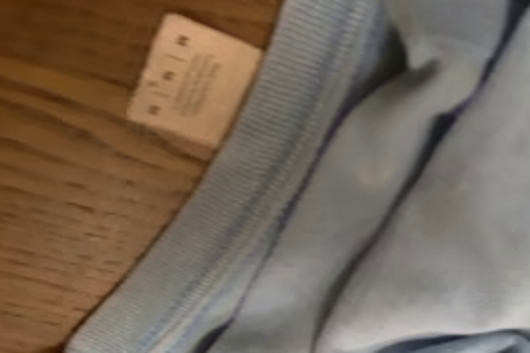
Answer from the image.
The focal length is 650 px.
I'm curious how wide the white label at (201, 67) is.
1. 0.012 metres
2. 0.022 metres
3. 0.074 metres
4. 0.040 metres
2. 0.022 metres
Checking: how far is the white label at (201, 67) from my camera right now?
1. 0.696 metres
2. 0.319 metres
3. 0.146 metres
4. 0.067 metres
3. 0.146 metres
